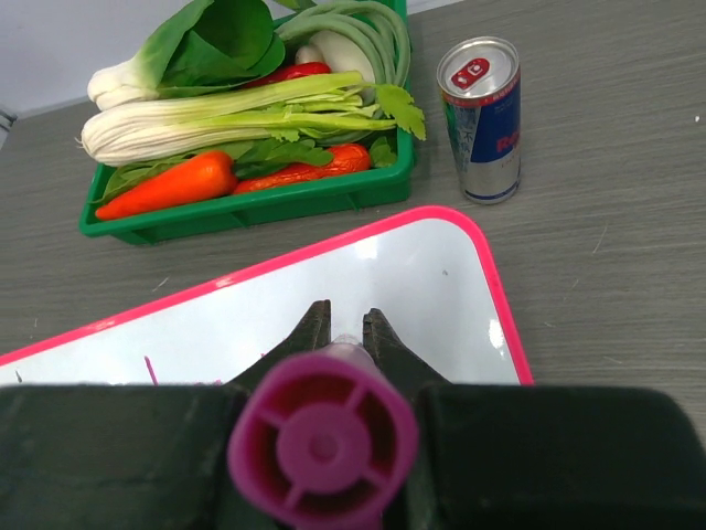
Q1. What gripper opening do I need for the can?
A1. 0.049 m

